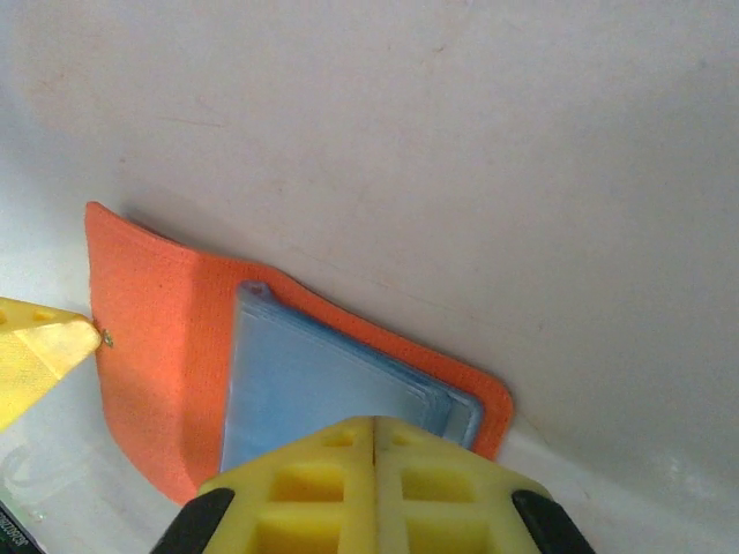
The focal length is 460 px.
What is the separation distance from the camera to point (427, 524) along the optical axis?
5.9 centimetres

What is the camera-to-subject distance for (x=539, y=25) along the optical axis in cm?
7.7

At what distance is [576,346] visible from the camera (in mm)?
87

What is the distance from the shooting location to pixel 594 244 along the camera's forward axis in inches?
3.19

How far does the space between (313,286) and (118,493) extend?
17.9 centimetres

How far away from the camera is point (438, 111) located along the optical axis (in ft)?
0.296

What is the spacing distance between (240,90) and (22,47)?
11.6 centimetres

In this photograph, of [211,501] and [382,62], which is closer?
[211,501]

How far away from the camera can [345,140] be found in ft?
0.340

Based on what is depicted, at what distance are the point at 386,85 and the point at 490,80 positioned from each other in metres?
0.022

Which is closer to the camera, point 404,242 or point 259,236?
point 404,242

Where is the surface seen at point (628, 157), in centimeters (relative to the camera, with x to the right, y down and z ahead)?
(4.4, -2.0, 7.5)

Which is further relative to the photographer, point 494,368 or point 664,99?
point 494,368

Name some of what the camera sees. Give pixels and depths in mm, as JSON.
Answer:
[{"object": "sleeves", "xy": [312, 381], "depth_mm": 114}]

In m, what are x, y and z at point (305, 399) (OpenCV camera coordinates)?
(-0.016, 0.032, 0.117)

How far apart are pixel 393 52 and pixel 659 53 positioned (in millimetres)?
48

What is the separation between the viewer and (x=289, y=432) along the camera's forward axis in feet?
0.404

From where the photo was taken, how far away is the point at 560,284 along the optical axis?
8.6 cm
